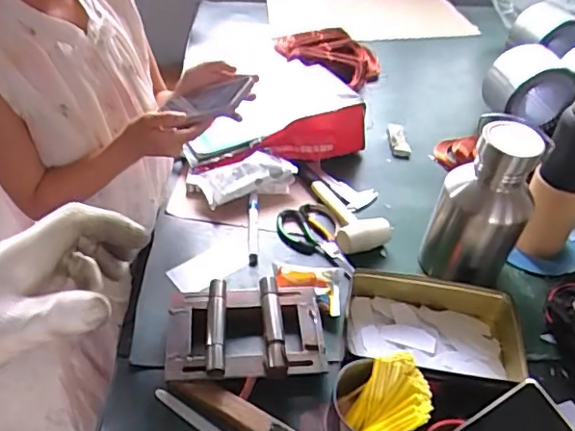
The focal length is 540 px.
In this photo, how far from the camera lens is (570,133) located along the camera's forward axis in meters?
0.753

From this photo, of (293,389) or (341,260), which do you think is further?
(341,260)

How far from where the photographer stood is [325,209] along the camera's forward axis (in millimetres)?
926

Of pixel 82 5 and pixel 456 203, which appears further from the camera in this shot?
pixel 456 203

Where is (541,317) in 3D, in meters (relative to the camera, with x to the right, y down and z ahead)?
(0.367, 0.148, 0.778)

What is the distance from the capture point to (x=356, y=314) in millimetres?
763

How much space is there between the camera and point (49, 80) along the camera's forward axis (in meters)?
0.661

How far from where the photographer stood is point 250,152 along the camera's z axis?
0.968 metres

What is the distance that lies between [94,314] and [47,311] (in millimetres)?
27

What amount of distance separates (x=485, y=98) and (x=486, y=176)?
56.6cm

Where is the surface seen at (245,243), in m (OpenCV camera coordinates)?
(-0.068, 0.045, 0.862)

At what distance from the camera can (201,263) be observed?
0.819m

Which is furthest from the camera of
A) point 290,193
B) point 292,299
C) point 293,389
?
point 290,193

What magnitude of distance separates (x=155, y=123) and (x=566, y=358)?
2.059 feet

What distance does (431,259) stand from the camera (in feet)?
2.744

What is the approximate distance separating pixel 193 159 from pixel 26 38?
0.389 metres

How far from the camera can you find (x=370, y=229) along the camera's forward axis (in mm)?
861

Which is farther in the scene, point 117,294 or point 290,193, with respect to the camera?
point 290,193

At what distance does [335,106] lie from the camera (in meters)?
1.146

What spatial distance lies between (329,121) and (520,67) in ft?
1.643

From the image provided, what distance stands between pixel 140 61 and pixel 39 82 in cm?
16.9

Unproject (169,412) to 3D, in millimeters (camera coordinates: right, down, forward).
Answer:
(-143, 239, 653)

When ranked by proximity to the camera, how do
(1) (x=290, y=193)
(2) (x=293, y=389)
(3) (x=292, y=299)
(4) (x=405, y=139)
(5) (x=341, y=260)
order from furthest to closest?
1. (4) (x=405, y=139)
2. (1) (x=290, y=193)
3. (5) (x=341, y=260)
4. (3) (x=292, y=299)
5. (2) (x=293, y=389)
